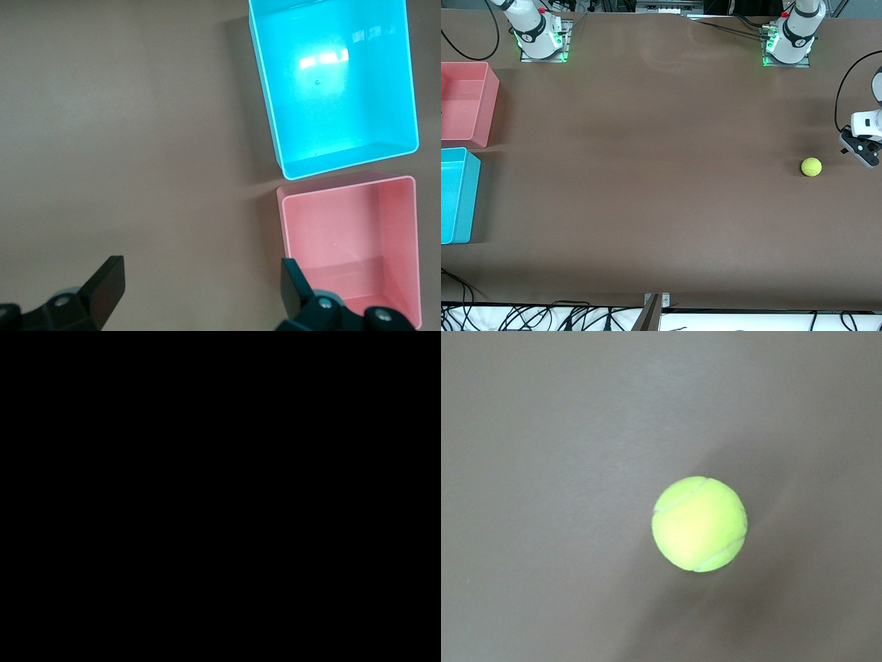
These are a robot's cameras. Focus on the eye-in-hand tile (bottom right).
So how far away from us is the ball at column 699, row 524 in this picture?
About 22.5 cm
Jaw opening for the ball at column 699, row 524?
About 6.3 cm
